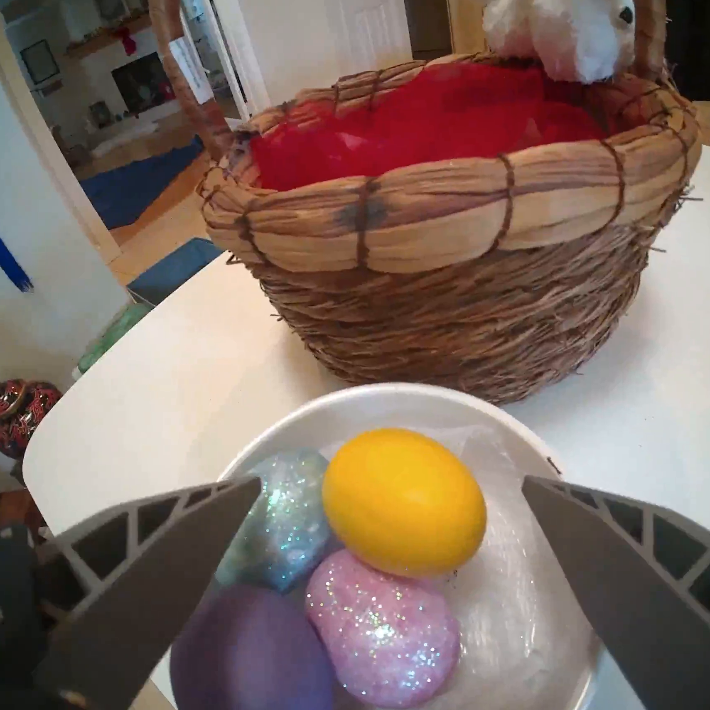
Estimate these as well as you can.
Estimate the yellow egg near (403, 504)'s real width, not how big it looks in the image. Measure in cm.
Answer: A gripper closing on the yellow egg near (403, 504) needs an opening of about 4.6 cm.
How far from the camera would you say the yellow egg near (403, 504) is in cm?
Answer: The yellow egg near (403, 504) is at a depth of 10.2 cm.
